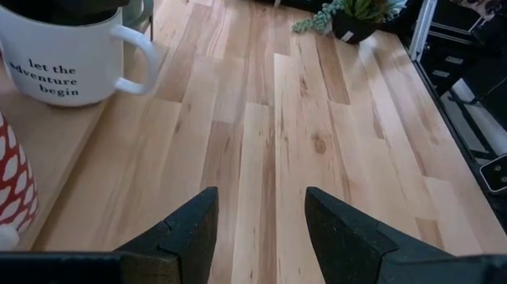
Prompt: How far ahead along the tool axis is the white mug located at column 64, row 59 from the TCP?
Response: The fingertips would come level with the white mug located at column 64, row 59 after a forward move of 13.3 cm.

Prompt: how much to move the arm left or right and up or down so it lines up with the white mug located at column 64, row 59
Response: Pointing the fingers straight at the white mug located at column 64, row 59 calls for a shift of 15.4 cm left and 5.2 cm up.

